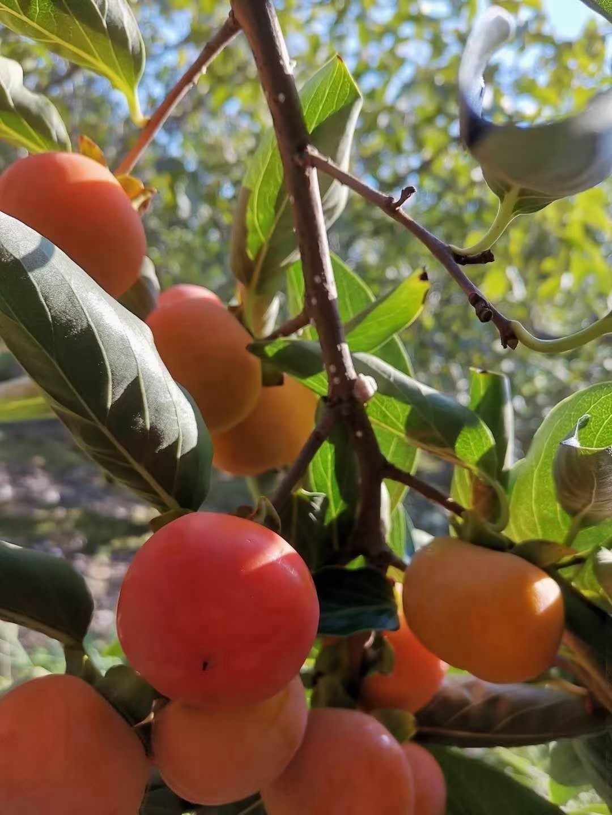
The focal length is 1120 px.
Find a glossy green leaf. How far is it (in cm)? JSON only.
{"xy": [396, 407], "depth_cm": 47.4}
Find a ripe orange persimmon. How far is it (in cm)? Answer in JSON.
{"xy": [218, 610], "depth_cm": 35.9}
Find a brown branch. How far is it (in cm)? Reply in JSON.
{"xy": [418, 233], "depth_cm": 42.2}
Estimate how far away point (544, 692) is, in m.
0.493
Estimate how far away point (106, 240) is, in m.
0.450
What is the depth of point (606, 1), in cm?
35.8
